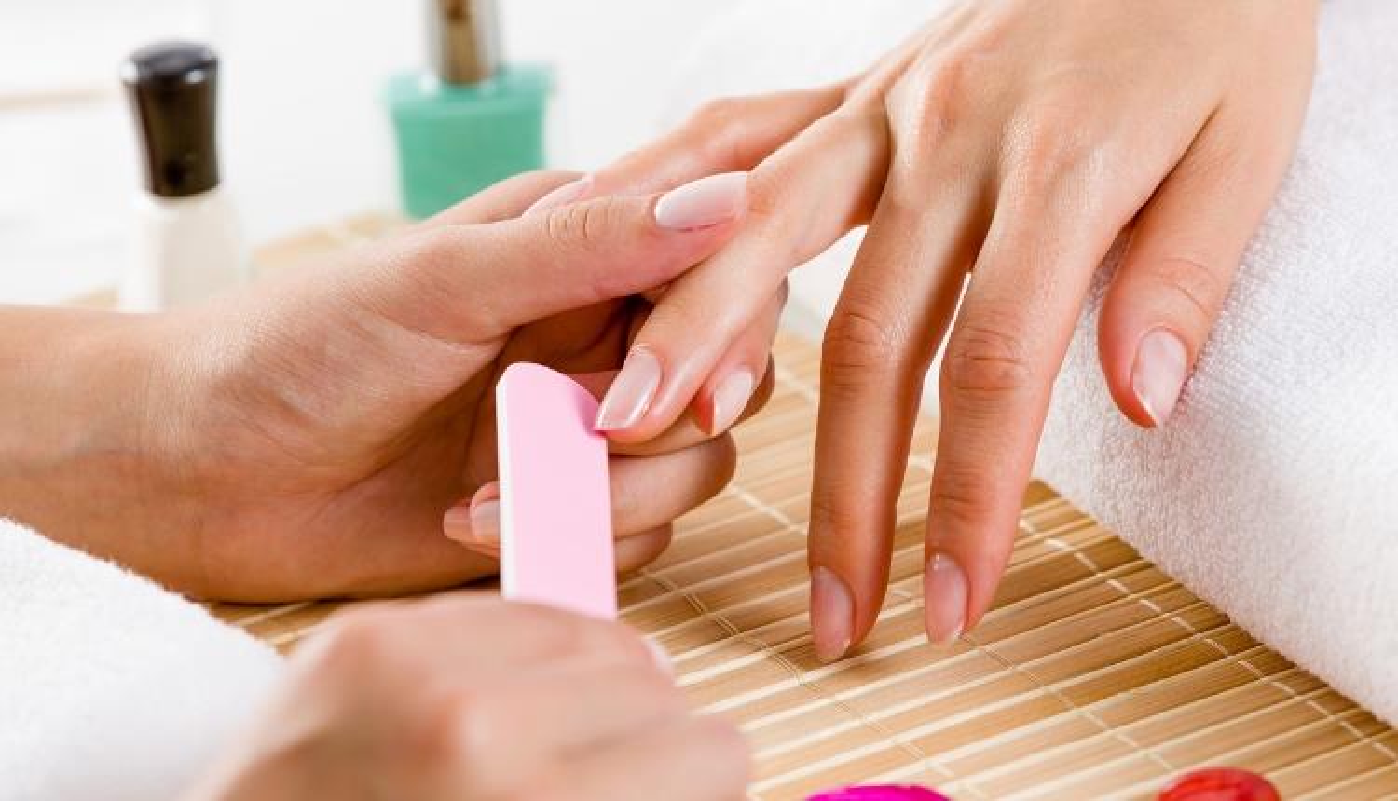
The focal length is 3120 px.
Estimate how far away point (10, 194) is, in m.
1.083
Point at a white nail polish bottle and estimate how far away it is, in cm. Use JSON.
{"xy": [179, 183], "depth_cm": 80.7}
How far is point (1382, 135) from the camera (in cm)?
67.0
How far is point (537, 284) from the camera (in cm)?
63.1
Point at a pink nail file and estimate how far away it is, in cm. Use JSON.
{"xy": [554, 494], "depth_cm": 57.6}
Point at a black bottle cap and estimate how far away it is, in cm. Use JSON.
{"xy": [176, 116], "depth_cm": 78.9}
